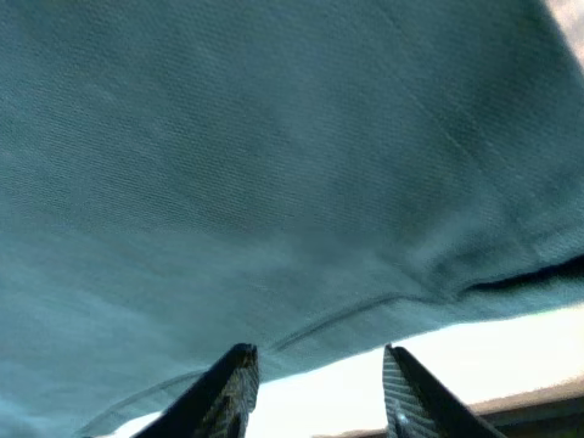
Seen from the camera, the spot at pixel 396,383 lies at a depth of 80 mm.
The 3D distance between the spot at pixel 402,386 and the spot at pixel 498,68 comes to 61 mm.
The spot at pixel 498,68 lies at roughly 64 mm from the camera.
